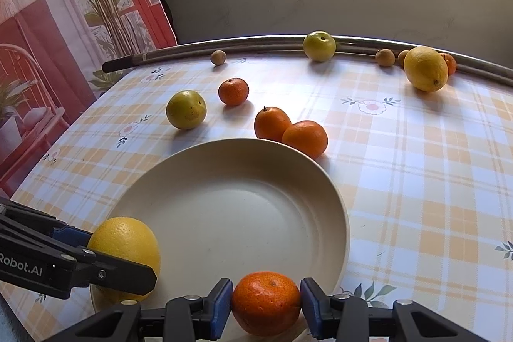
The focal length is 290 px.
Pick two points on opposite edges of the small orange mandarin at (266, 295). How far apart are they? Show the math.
Actual span ≈ 3.2 cm
Opposite edges: (266, 270), (266, 336)
Span in the image = 336 - 270 = 66 px
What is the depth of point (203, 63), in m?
0.452
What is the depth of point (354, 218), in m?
0.210
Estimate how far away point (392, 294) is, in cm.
16.9
